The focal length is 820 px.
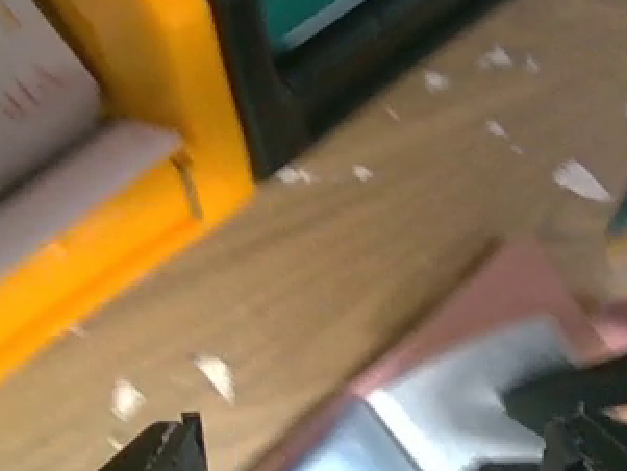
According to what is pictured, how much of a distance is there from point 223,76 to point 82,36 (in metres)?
0.05

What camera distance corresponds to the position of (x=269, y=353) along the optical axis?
23.5 centimetres

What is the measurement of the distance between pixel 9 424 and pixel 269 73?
0.11 meters

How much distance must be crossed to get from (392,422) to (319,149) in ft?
0.27

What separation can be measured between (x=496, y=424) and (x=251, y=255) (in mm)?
95

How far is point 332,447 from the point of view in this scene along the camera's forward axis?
22.8cm

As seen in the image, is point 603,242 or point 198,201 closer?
point 198,201

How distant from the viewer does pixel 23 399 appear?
0.699 ft

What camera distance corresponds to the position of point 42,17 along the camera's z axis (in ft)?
0.64

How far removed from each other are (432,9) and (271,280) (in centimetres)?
8.7

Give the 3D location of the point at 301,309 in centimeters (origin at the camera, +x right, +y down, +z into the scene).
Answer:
(-0.3, 2.1, 23.8)

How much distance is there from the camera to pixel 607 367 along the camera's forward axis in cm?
20.1

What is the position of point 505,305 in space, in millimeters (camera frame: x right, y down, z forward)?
(62, 22, 261)

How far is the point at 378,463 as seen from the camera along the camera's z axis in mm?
233

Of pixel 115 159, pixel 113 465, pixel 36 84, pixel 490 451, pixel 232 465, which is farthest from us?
pixel 490 451

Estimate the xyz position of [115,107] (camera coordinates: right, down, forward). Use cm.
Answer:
(-4.9, -3.2, 20.6)

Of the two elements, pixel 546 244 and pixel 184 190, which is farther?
pixel 546 244

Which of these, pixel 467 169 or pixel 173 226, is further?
pixel 467 169

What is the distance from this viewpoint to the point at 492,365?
0.26 meters

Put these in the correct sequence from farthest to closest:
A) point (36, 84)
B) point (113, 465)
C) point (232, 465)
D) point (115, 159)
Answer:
point (232, 465), point (36, 84), point (115, 159), point (113, 465)

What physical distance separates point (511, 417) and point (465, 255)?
0.05 metres

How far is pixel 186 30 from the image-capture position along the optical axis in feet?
0.50

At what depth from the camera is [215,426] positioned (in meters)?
0.23
